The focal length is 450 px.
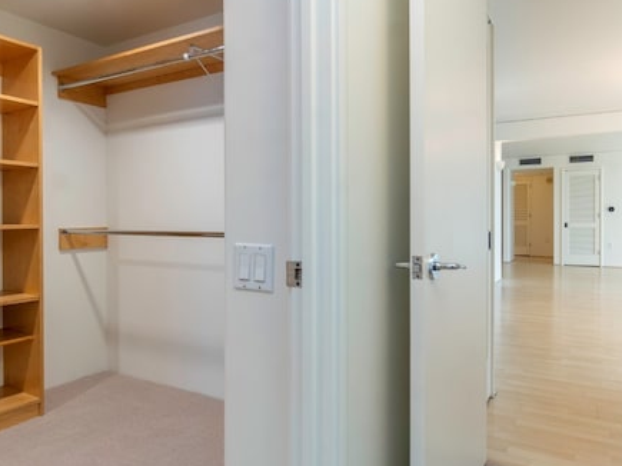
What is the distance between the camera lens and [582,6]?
314 cm

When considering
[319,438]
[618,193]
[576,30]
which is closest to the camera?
[319,438]

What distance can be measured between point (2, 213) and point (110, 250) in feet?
2.44

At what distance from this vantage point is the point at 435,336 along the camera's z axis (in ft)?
4.15

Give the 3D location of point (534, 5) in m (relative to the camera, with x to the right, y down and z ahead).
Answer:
(1.59, -1.62, 3.13)

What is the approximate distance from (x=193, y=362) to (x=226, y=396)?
199 centimetres

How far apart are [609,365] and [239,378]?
126 inches

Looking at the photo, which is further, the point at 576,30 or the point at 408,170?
the point at 576,30

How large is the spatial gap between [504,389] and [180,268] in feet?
7.44

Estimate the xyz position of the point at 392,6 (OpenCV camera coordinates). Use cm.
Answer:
(24, -67, 131)

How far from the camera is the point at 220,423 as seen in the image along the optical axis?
8.53ft

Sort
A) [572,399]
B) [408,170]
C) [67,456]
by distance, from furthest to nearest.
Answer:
[572,399], [67,456], [408,170]

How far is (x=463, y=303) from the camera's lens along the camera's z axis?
61.9 inches

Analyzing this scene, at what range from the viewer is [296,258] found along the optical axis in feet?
3.34

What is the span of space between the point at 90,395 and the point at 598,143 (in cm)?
863

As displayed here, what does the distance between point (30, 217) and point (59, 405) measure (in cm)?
116

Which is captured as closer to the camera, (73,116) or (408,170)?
(408,170)

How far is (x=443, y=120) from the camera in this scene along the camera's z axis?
130 centimetres

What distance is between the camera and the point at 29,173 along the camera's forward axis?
106 inches

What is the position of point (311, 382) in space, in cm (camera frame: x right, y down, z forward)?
(0, 33, 100)

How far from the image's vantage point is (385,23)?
4.14 ft

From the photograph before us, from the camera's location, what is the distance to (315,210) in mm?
989

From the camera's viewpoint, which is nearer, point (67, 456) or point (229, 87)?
point (229, 87)
